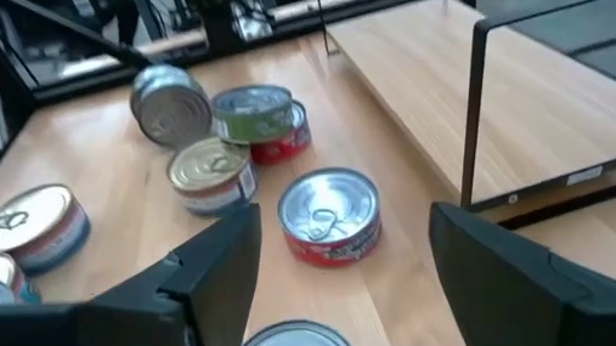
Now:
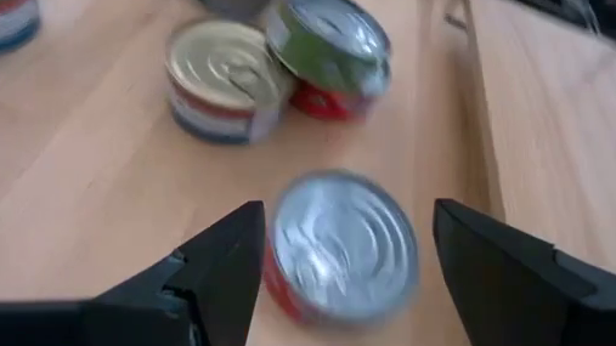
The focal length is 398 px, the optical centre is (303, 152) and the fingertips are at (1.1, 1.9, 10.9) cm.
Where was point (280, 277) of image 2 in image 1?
[302, 243]
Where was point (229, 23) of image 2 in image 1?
[193, 145]
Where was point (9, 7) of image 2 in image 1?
[72, 217]
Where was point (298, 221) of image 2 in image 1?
[295, 212]
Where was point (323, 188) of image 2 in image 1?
[302, 188]
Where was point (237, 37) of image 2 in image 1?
[202, 149]
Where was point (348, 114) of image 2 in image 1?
[296, 146]
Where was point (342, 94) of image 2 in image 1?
[282, 136]
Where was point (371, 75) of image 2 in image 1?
[291, 114]
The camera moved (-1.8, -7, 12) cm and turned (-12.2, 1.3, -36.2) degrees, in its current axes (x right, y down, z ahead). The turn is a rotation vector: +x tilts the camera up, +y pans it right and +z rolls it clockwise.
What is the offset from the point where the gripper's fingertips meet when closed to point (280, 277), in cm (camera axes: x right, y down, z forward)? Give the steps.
Match in image 1: (302, 243)
Lens distortion: small
Without the rotation = (302, 243) rotated by (12.2, -1.3, 36.2) degrees = (267, 142)
Disparity in y = 142 - 277 = -135 px
Pixels from centre = 142 - 152 = -10 px
Depth = (focal length · move down - pixels from centre · move ahead) / disparity = (398 · (-7) - (-10) · 12) / (-135) = (-2786 - (-120)) / (-135) = -2666 / (-135) = 19.7 cm
Right of the camera = (x - centre x) · depth / focal length = (280 - 303) · 19.7 / 398 = -1.1 cm
Down from the camera = (y - centre y) · depth / focal length = (277 - 152) · 19.7 / 398 = 6.2 cm
From the fingertips = (right, down, depth) - fingertips = (-1.1, 6.2, 19.7) - (1.1, 1.9, 10.9) = (-2.2, 4.3, 8.8) cm
Would the fingertips close on that exact spot? no
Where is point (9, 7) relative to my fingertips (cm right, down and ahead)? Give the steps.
Match in image 1: (72, 217)
Lens distortion: small
Without the rotation = (72, 217) rotated by (12.2, -1.3, 36.2) degrees = (87, -20)
Disparity in x = 87 - 9 = 78 px
Pixels from centre = 87 - 303 = -216 px
Depth = (focal length · move right - pixels from centre · move ahead) / disparity = (398 · (-1.8) - (-216) · 12) / 78 = (-716.4 - (-2592)) / 78 = 1875.6 / 78 = 24.0 cm
Right of the camera ≈ -18.0 cm
Down from the camera ≈ -8.9 cm
From the fingertips = (right, down, depth) - fingertips = (-18.0, -8.9, 24.0) - (1.1, 1.9, 10.9) = (-19.1, -10.8, 13.1) cm
Would the fingertips close on that exact spot? no
